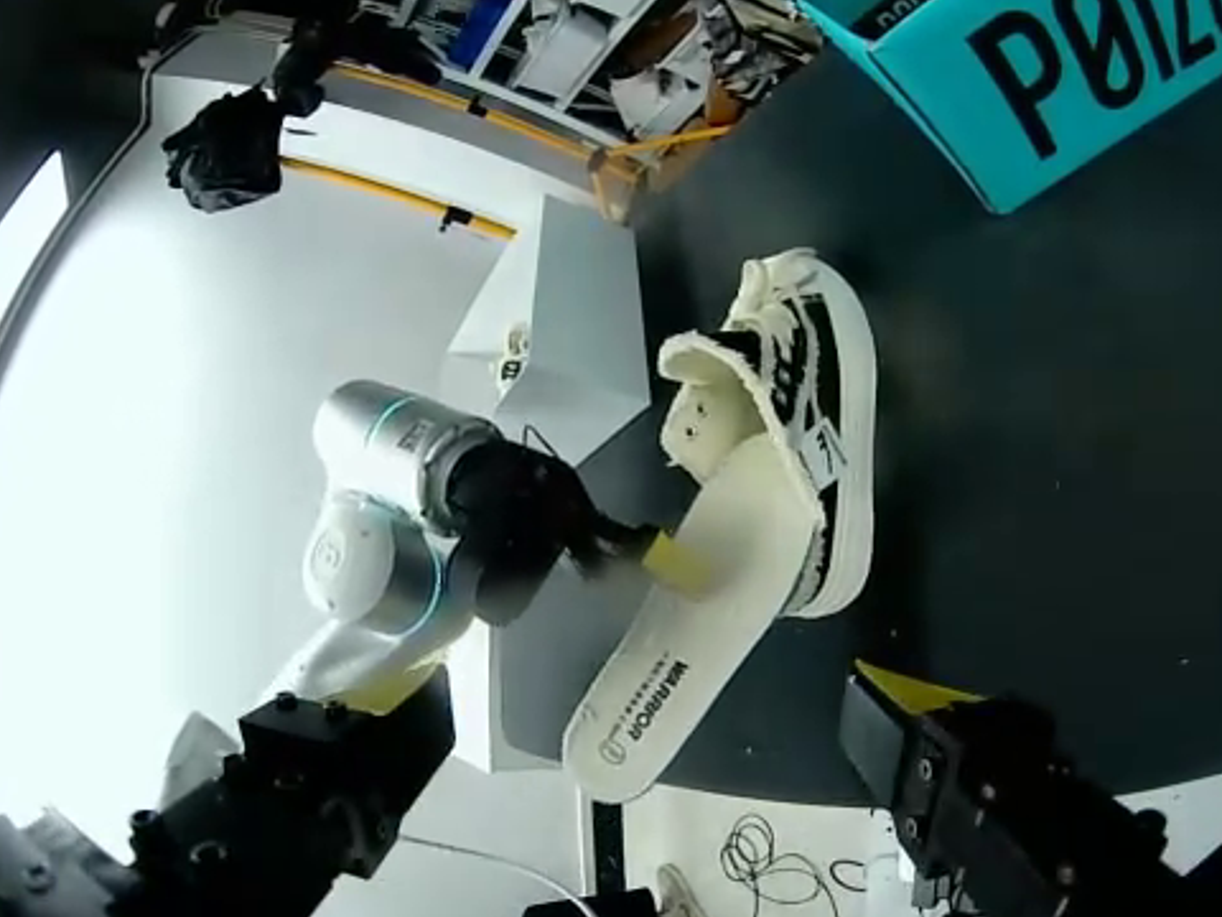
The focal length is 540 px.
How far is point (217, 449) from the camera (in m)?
1.23
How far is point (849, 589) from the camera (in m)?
0.31
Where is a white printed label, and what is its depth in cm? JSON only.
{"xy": [821, 454], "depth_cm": 29.8}
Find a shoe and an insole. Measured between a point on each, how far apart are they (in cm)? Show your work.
Shoe: at (787, 370), depth: about 30.2 cm
Insole: at (747, 528), depth: about 30.5 cm
Offset across the image: about 9.5 cm
Depth offset = 30.5 - 30.2 = 0.3 cm
Distance = sqrt(offset across the image^2 + depth offset^2) = sqrt(9.5^2 + 0.3^2) = 9.5 cm
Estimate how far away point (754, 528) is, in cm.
30.2
